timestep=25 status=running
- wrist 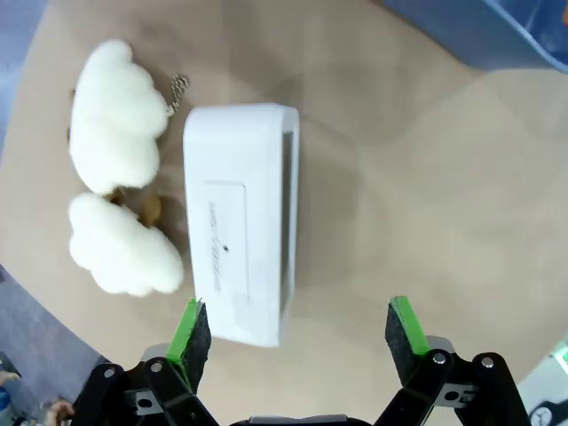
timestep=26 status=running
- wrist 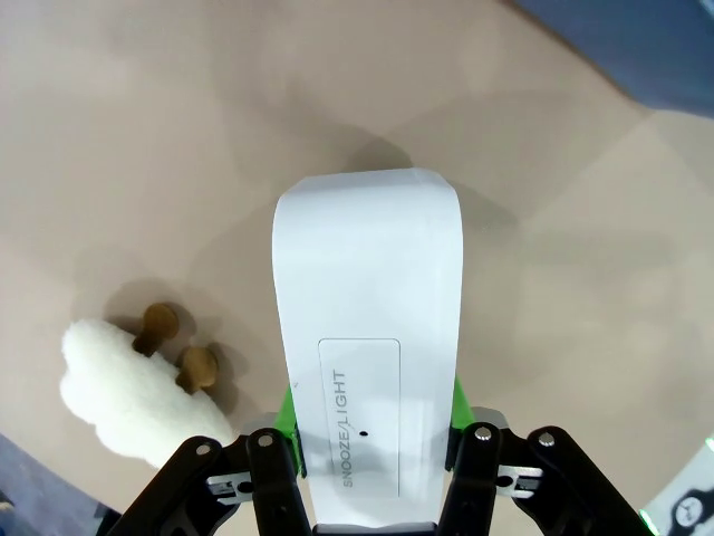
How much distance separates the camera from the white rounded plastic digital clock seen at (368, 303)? 9.7 centimeters
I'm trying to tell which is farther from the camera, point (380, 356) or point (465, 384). point (465, 384)
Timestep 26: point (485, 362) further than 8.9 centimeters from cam yes
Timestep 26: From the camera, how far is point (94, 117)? 15.1 centimeters
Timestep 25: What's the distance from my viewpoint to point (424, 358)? 9.2 centimeters
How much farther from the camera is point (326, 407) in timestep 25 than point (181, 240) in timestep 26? 11.3 centimeters
